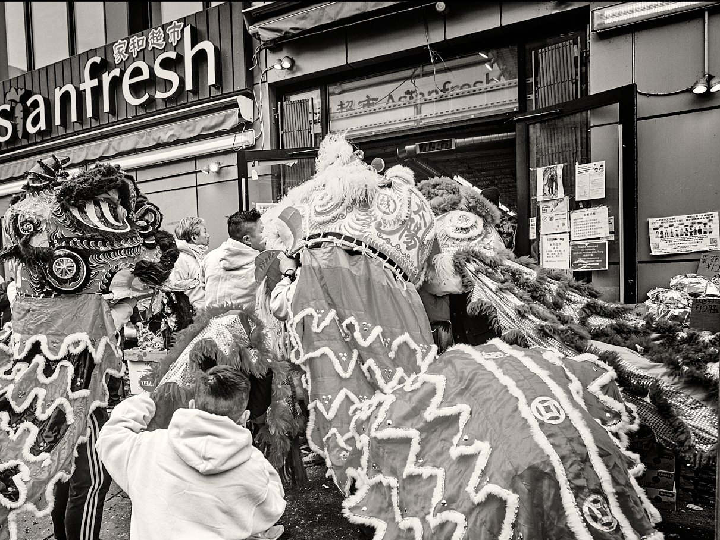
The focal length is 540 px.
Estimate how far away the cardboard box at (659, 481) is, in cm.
291.2
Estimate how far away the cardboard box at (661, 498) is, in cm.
295.3
